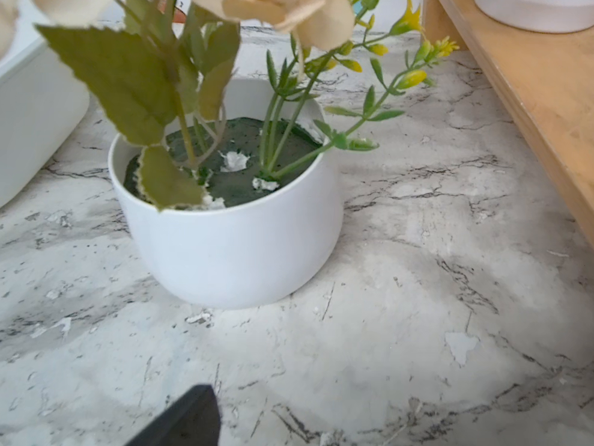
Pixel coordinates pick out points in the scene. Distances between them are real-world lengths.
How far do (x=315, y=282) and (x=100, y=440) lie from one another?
102 mm

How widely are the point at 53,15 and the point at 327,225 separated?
0.428ft

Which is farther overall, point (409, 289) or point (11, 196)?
point (11, 196)

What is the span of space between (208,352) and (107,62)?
0.13m

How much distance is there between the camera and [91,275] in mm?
245

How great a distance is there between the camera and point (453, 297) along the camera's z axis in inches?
7.94

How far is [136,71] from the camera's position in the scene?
12.4 centimetres

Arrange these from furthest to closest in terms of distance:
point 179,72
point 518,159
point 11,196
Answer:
point 11,196 > point 518,159 > point 179,72

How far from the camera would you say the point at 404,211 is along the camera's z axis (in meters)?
0.24

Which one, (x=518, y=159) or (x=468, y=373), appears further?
(x=518, y=159)

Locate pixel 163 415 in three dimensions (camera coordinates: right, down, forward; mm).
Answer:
(-26, 37, 100)

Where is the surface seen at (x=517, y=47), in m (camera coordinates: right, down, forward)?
(0.132, -0.099, 0.212)

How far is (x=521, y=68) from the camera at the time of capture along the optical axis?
0.645 ft

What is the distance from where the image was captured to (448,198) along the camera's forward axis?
243 millimetres

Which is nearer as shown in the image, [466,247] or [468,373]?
[468,373]

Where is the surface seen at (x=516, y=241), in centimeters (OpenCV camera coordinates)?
(12.8, 1.1, 21.4)

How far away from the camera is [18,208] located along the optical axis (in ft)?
0.94

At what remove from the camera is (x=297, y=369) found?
19.5 centimetres

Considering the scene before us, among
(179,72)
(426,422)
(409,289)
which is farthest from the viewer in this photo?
(409,289)

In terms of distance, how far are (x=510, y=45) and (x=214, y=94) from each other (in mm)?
178

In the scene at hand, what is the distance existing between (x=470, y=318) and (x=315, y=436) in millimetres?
86

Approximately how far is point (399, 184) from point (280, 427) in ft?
0.47

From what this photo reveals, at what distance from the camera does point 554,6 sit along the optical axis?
0.665ft
